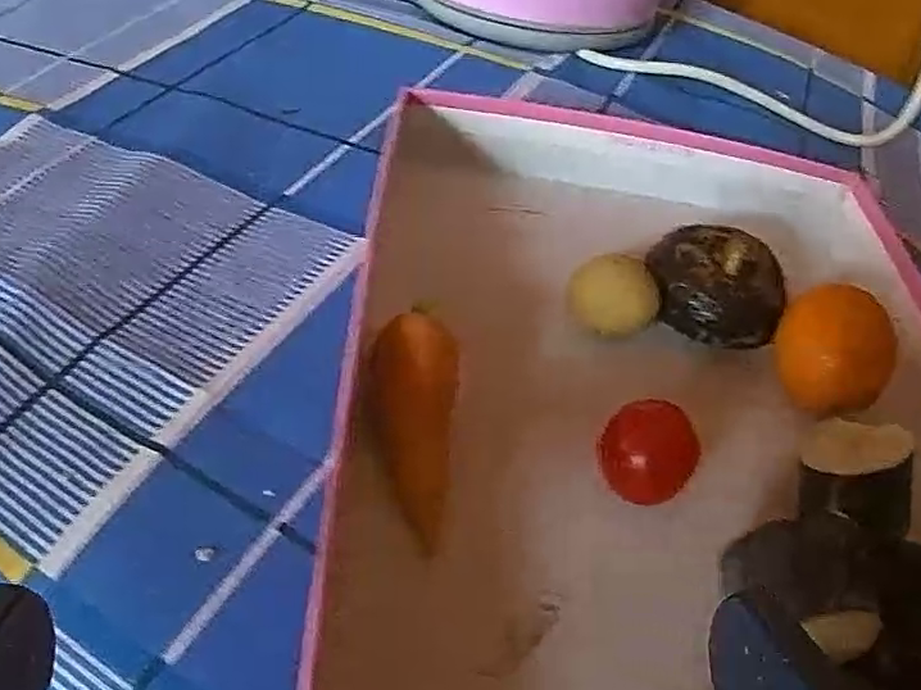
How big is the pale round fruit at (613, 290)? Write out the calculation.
Actual size ≈ 2.4 cm
Edge pixels: (613, 254), (613, 337)
Size in pixels = 337 - 254 = 83 px
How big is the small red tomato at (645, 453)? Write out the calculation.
Actual size ≈ 2.6 cm
Edge pixels: (614, 492), (682, 410)
Size in pixels = √((682 - 614)² + (492 - 410)²) = 107 px
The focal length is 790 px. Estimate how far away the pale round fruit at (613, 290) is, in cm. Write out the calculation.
Distance = focal length · actual size / size in pixels = 790 · 2.4 / 83 = 22.8 cm
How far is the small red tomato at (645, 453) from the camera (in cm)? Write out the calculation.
Distance = focal length · actual size / size in pixels = 790 · 2.6 / 107 = 19.2 cm
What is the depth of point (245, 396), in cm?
20.9
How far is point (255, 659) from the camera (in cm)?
15.8
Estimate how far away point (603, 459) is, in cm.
18.7
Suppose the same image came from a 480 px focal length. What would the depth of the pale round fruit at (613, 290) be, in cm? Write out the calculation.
Distance = focal length · actual size / size in pixels = 480 · 2.4 / 83 = 13.9 cm
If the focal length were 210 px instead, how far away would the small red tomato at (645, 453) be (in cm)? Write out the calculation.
Distance = focal length · actual size / size in pixels = 210 · 2.6 / 107 = 5.1 cm
